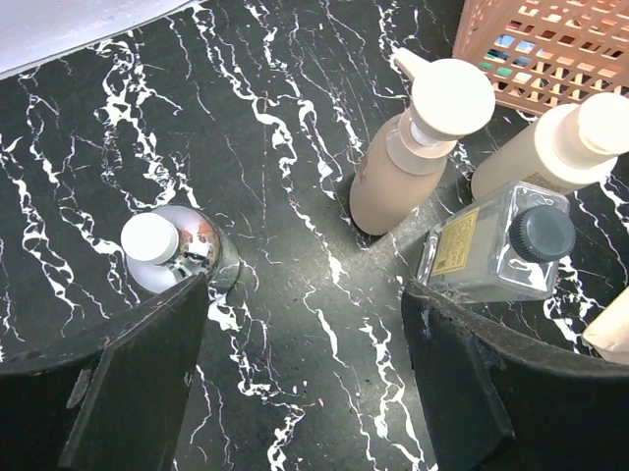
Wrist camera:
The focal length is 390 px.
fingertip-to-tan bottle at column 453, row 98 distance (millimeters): 146
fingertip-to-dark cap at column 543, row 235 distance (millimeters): 167
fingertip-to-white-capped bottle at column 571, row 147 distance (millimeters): 257
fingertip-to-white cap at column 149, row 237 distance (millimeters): 130
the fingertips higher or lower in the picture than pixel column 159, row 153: lower
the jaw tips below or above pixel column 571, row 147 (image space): below
